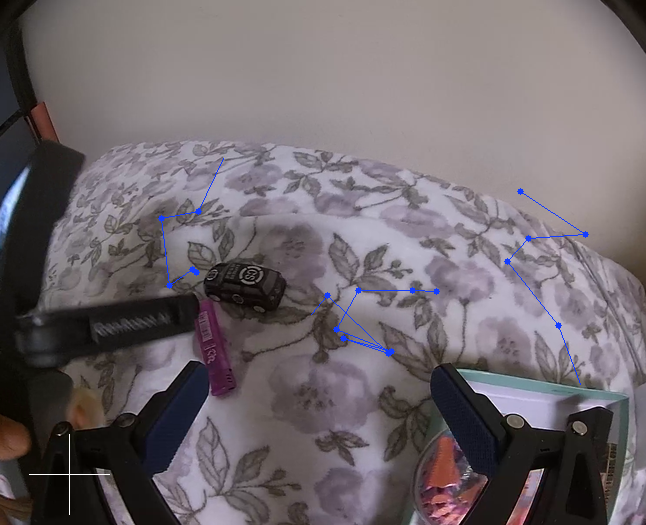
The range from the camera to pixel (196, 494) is 11.9 cm.
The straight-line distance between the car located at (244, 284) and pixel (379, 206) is 16.7 cm.
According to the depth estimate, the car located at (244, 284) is 20.0 cm from the camera.
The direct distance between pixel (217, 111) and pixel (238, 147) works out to 9.6 cm.
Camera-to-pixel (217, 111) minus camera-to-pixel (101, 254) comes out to 12.5 cm.
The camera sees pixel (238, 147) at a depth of 39.8 cm.
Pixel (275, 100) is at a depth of 35.1 cm.
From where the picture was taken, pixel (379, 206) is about 28.5 cm away.
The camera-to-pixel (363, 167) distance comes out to 33.5 cm.
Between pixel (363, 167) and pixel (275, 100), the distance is 17.5 cm.
